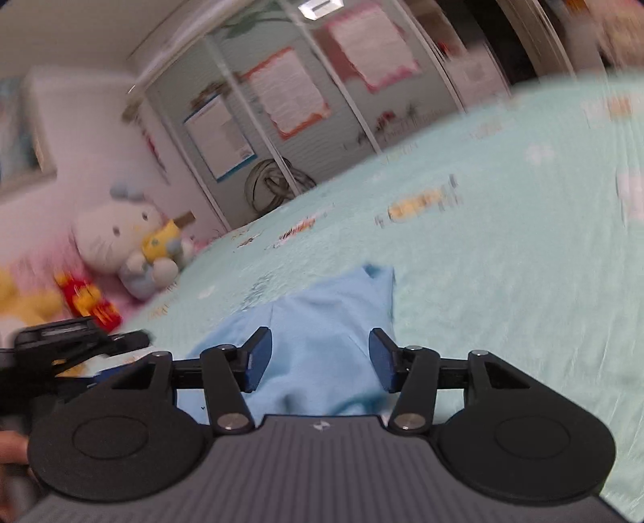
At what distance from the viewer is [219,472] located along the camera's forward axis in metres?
0.04

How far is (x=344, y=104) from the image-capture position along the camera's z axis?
5.919 ft

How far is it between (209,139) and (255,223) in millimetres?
1269

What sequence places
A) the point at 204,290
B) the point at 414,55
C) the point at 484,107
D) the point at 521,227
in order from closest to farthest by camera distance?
the point at 521,227, the point at 204,290, the point at 484,107, the point at 414,55

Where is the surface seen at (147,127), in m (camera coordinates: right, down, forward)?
(-1.341, -1.034, 1.828)

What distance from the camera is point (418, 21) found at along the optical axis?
1.44 metres

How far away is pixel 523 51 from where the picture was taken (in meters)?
1.93

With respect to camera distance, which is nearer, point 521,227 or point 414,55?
point 521,227

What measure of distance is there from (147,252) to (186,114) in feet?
4.87

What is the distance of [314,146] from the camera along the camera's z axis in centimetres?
198.1

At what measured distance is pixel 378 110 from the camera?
177.4 centimetres

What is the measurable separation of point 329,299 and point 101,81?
2.52 m

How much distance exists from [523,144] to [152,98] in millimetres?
2643

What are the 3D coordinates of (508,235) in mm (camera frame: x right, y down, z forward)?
(149, -23, 212)

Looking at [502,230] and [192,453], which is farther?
[502,230]

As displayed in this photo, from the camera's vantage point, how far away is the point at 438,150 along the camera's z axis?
2.041ft

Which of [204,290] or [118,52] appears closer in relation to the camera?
[204,290]

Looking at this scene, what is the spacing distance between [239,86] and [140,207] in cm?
123.7

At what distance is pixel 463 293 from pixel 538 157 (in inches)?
10.50

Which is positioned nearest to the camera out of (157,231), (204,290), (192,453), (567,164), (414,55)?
(192,453)

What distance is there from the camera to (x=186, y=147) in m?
2.10

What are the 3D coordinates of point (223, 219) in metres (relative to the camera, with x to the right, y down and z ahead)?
(-0.814, -0.360, 2.312)

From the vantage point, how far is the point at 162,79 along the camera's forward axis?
1863 millimetres
